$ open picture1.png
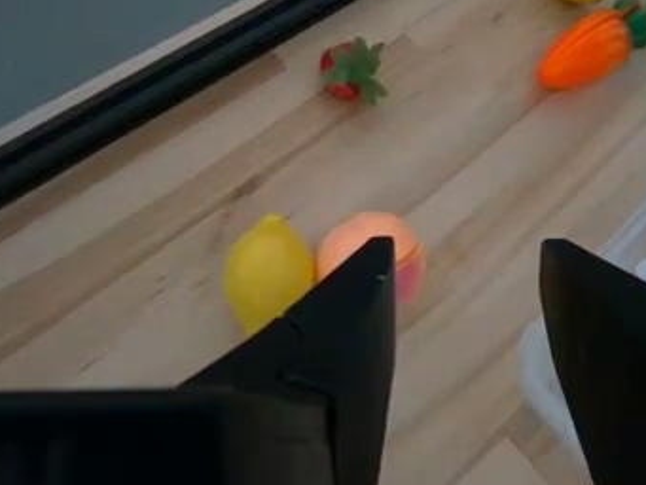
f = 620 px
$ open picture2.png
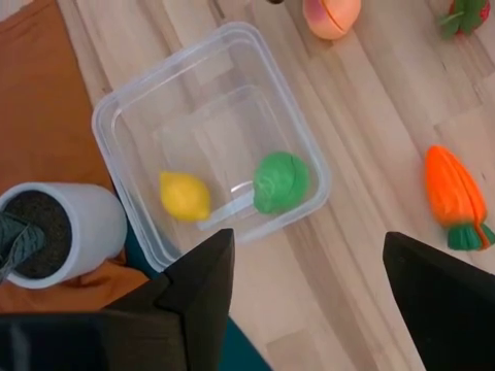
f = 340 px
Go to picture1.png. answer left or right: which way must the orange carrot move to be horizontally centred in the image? Left
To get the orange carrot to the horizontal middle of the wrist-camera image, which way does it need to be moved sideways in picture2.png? Left
